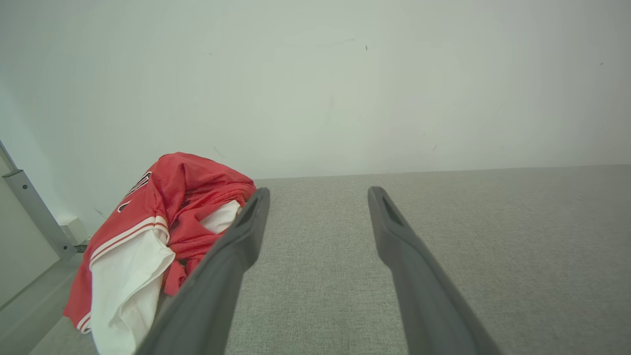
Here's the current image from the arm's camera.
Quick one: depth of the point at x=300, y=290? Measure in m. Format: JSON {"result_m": 0.26}
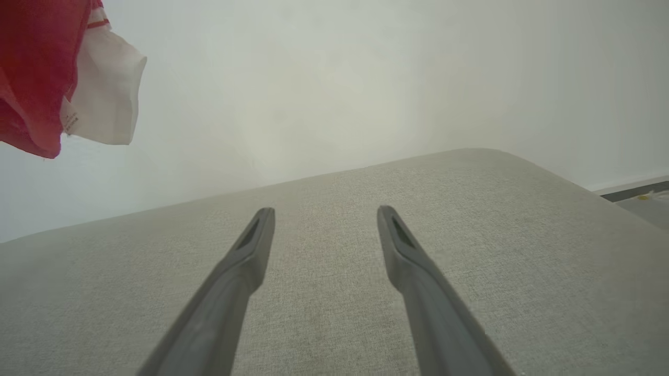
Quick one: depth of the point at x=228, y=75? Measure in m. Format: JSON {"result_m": 0.52}
